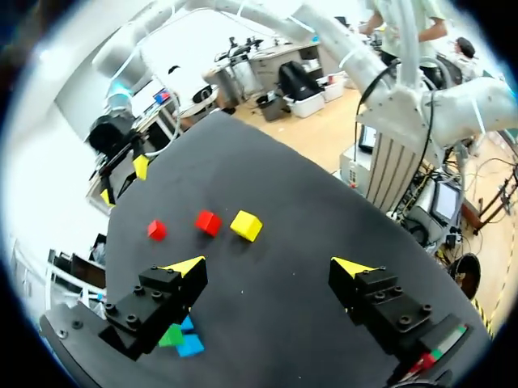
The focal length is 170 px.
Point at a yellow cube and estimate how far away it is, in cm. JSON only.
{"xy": [247, 225], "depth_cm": 23.7}
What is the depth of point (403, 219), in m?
0.69
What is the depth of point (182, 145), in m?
0.54
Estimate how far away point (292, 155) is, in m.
0.33
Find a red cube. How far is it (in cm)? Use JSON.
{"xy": [209, 222], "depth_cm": 26.5}
